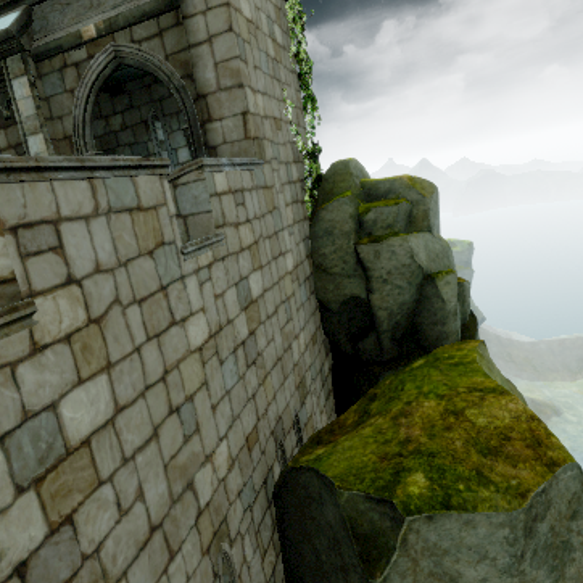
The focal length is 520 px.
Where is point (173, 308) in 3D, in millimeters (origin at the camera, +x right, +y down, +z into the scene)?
(-1104, 162, 4638)

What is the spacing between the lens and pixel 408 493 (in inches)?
182

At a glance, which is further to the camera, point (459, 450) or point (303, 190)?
point (303, 190)

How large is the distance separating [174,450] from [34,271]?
2.09 meters

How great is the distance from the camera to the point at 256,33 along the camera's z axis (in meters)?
8.53

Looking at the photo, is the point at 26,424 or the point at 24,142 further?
the point at 24,142

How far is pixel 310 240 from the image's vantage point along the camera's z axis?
10.5 metres

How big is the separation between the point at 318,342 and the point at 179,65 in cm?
542

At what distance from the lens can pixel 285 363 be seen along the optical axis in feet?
25.9

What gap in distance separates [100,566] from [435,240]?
27.9 ft

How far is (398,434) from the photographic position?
18.1 ft

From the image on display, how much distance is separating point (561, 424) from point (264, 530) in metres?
78.1

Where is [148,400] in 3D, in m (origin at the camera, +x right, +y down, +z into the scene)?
(-1.17, 0.89, 4.04)

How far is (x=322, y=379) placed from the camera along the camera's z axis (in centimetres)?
1015

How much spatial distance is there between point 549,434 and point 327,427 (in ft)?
8.95

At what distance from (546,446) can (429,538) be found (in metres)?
1.48

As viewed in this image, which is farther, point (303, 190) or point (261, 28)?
point (303, 190)

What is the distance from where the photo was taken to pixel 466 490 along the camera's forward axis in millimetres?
4660

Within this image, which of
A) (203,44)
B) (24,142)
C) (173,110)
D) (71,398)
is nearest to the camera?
(71,398)

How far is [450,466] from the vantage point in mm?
4884

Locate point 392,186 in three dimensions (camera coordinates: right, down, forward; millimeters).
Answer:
(1844, -1979, 10362)

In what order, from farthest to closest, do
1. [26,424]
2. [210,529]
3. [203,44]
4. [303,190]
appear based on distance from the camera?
[303,190], [203,44], [210,529], [26,424]

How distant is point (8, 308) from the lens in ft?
8.92
